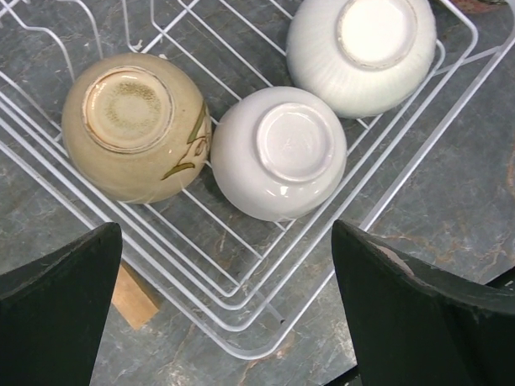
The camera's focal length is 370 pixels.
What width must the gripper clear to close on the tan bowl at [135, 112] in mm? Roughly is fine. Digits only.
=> 106
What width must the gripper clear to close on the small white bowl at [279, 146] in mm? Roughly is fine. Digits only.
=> 104
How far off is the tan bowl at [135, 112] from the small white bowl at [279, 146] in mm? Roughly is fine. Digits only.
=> 101
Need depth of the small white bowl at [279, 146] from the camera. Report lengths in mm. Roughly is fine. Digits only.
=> 258
